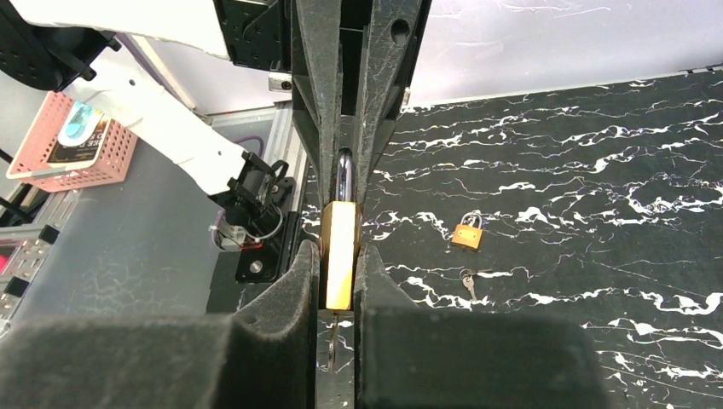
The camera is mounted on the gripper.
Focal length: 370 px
(1) What's the depth to the point at [96, 141]?
Solution: ~0.784 m
(2) What's the depth to the point at [341, 303]?
Solution: ~0.124 m
(3) What's the depth to the point at [467, 294]?
Solution: ~0.489 m
(4) What's the depth to the point at [458, 89]?
Solution: ~0.719 m
